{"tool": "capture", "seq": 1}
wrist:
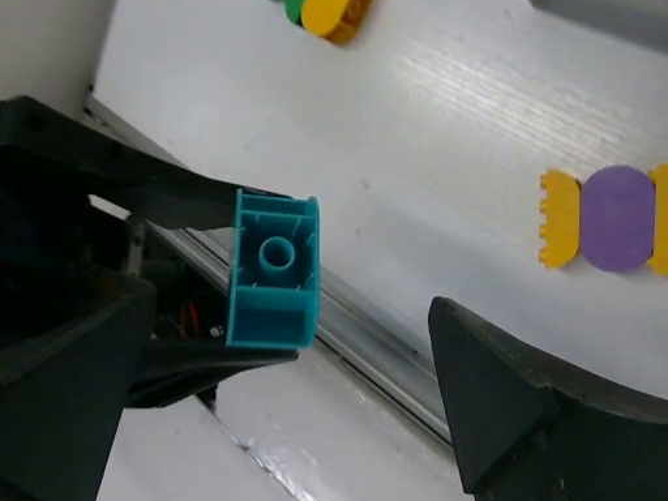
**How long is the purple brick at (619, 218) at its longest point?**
~2.4 in

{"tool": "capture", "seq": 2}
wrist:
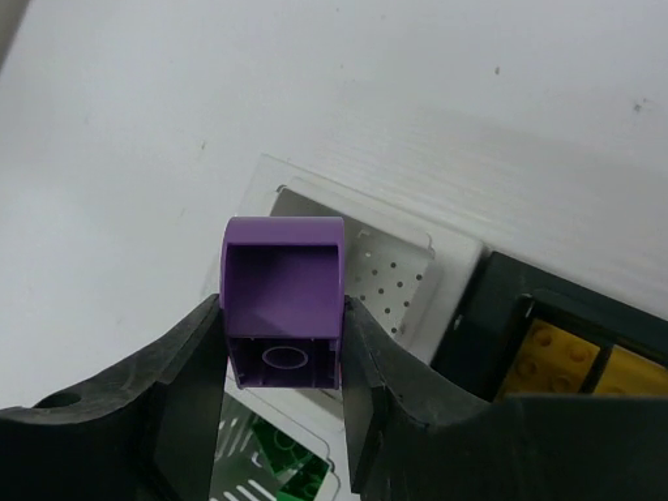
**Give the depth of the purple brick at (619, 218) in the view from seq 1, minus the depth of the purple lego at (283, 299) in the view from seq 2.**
6.4 in

